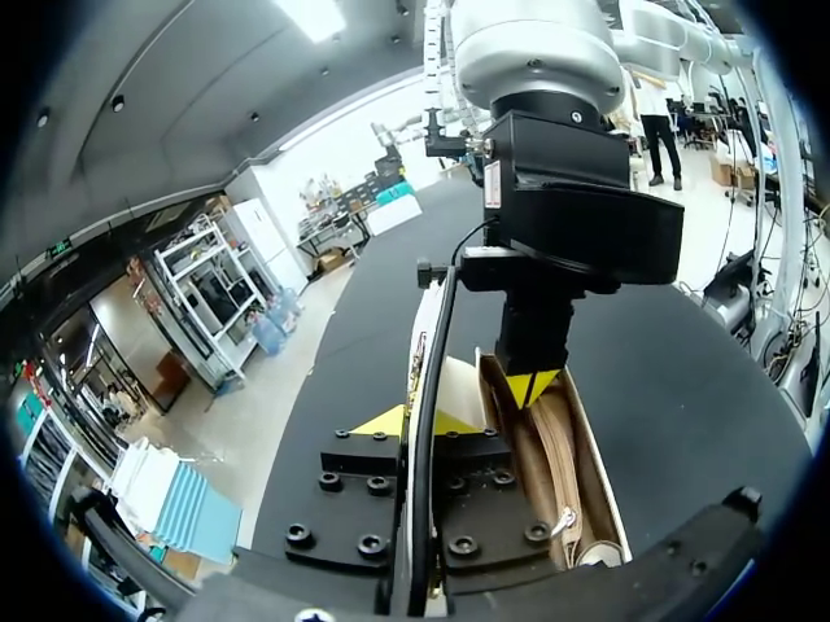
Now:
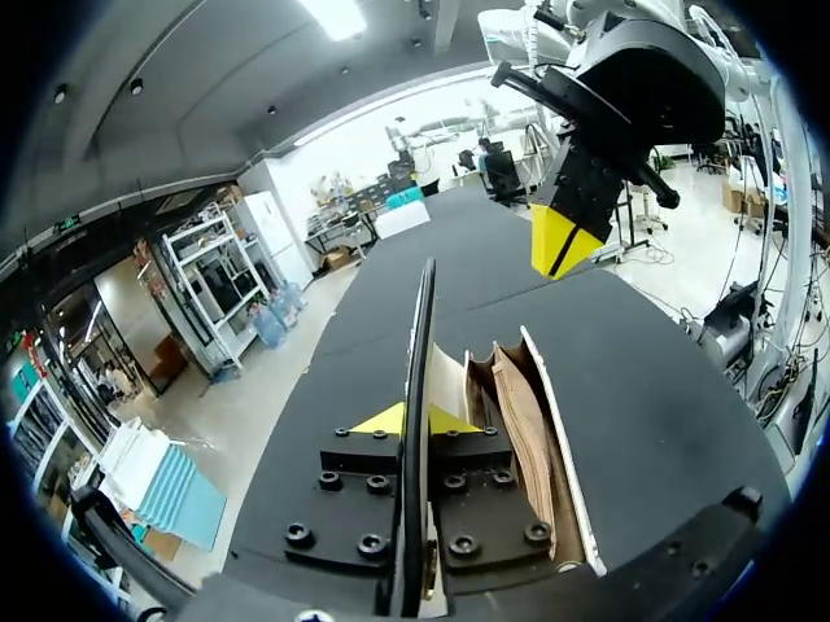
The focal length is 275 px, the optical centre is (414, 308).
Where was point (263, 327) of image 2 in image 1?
[263, 335]
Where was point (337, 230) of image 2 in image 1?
[329, 231]
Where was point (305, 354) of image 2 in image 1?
[307, 358]
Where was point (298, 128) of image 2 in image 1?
[283, 133]
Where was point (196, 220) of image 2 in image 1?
[187, 234]
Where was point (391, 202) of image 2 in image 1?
[380, 199]
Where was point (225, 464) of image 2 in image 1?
[237, 478]
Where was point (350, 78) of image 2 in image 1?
[331, 79]
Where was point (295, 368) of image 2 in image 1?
[297, 374]
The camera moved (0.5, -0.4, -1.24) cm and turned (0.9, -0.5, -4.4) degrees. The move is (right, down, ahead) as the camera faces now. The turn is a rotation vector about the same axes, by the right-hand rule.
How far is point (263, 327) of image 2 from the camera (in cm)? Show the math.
In image 1: (263, 335)
Lens distortion: too large to triangulate
Depth: about 296.7 cm
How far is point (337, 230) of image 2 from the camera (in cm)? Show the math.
In image 1: (329, 231)
Lens distortion: small
Without the rotation = (329, 231) rotated by (-0.9, 0.5, 4.4) degrees = (338, 230)
Parallax in x = 338 - 337 = 1 px, too small to triangulate
Depth: about 537.4 cm
